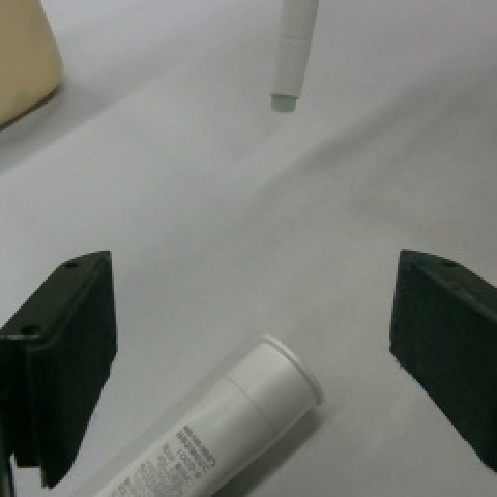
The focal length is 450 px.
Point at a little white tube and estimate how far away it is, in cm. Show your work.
Pixel: (264, 394)
Edge pixels: (184, 414), (236, 470)
Size in pixels = sqrt((236 - 184)**2 + (470 - 414)**2) = 76 px
True size ~ 2.1 cm
Depth = focal length * true size / size in pixels = 450 * 2.1 / 76 = 12.4 cm
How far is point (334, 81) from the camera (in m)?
0.244
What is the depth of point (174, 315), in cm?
17.0
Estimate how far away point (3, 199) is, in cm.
21.4
